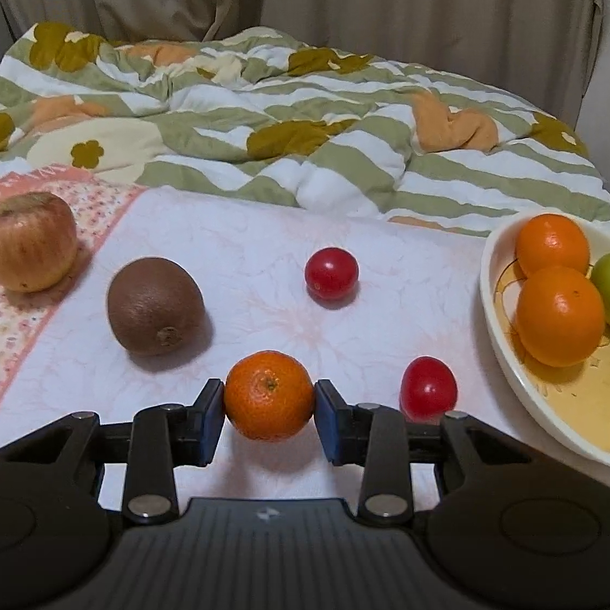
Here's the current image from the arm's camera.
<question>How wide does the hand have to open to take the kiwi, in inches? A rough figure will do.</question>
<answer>approximately 2 inches</answer>
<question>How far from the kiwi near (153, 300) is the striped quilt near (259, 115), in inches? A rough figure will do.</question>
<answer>approximately 25 inches</answer>
